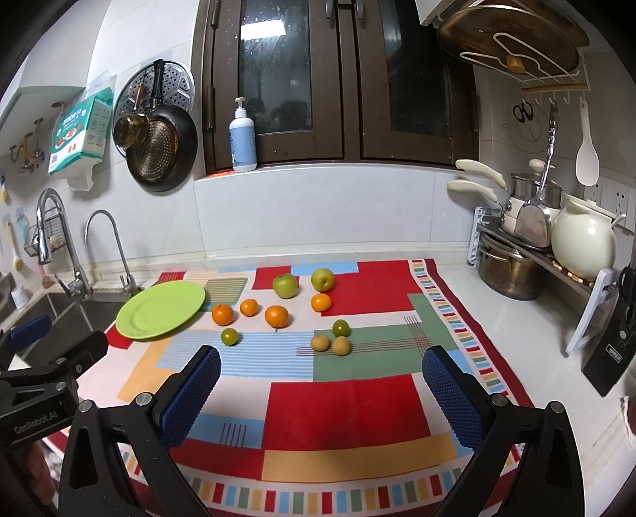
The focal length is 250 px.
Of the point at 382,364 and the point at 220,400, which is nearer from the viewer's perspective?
the point at 220,400

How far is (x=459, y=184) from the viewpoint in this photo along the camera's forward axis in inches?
19.20

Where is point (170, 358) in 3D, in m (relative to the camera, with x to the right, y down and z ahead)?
(-0.245, 0.138, 0.327)

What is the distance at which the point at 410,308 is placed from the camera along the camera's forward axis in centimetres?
44.1

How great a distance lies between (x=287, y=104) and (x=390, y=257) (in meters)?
0.472

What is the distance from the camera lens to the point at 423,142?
21.26 inches

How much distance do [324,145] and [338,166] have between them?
3.58 inches

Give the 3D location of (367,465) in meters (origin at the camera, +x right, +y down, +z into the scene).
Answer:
(0.047, 0.195, 0.189)

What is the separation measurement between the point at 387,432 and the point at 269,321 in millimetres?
252

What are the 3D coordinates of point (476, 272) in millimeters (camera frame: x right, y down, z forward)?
(414, -3, 562)

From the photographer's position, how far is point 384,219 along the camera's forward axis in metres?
0.570

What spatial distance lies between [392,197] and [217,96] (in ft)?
1.733

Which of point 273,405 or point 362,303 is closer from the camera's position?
point 273,405

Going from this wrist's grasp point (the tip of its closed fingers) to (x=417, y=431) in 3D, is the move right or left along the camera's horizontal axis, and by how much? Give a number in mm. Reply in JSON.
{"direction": "right", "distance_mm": 107}

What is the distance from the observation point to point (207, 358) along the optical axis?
93mm

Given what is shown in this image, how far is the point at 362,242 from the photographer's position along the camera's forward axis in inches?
23.48

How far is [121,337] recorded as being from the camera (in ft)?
1.160

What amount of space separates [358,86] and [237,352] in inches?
25.61

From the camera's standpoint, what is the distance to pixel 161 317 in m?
0.423

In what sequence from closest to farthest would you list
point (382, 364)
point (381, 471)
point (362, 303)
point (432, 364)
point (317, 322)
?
1. point (432, 364)
2. point (381, 471)
3. point (382, 364)
4. point (317, 322)
5. point (362, 303)

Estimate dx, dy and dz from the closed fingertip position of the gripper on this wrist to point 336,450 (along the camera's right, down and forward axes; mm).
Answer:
(15, 149, 80)

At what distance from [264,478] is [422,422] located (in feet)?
0.608

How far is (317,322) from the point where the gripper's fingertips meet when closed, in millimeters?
292

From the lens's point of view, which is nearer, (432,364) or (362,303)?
(432,364)

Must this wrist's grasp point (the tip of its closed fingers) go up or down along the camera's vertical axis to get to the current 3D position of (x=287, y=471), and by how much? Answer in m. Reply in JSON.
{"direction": "down", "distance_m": 0.163}

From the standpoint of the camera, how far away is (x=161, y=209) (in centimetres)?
53.6

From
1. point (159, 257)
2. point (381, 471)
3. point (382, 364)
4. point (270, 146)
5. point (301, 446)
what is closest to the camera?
point (381, 471)
